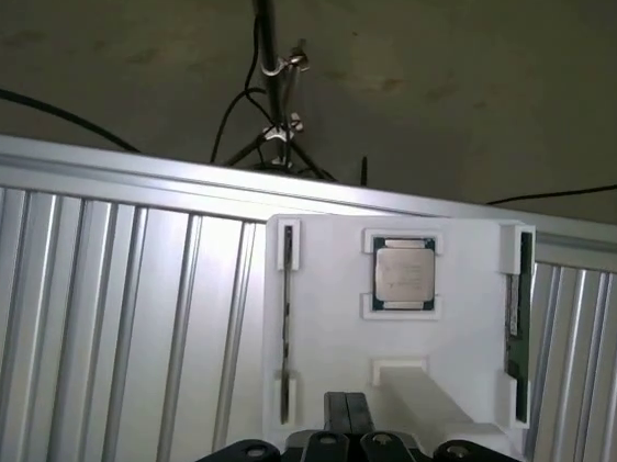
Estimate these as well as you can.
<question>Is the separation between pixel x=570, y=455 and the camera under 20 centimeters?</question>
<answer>Nope.</answer>
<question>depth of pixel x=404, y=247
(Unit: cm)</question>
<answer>~30.7 centimeters.</answer>
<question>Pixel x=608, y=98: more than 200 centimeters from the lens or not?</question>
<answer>Nope.</answer>
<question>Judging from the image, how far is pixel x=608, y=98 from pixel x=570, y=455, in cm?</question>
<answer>~127.9 centimeters.</answer>
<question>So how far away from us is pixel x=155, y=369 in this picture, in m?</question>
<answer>~0.314 meters.</answer>
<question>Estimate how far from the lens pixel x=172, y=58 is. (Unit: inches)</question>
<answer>~46.5 inches.</answer>
